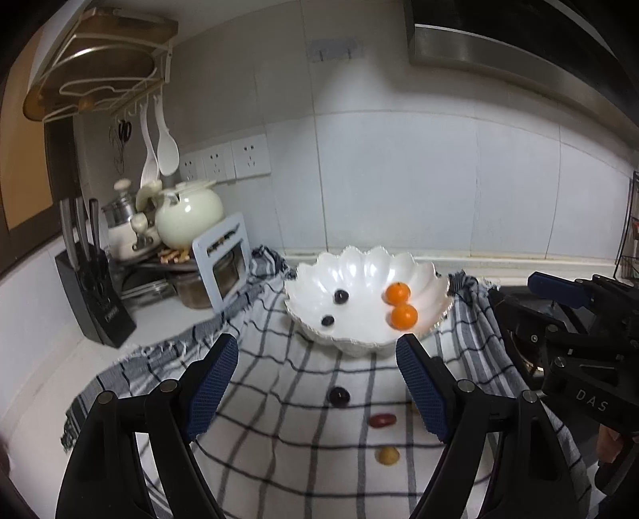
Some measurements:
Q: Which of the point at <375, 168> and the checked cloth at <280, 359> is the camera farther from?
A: The point at <375, 168>
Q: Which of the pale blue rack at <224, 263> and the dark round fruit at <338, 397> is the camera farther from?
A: The pale blue rack
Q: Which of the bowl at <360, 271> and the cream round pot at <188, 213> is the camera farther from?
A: The bowl
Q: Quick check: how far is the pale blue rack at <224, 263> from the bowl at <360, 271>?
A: 28.5 cm
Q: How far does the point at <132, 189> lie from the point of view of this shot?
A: 46.4 cm
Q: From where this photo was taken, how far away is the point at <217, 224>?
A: 47.2 cm
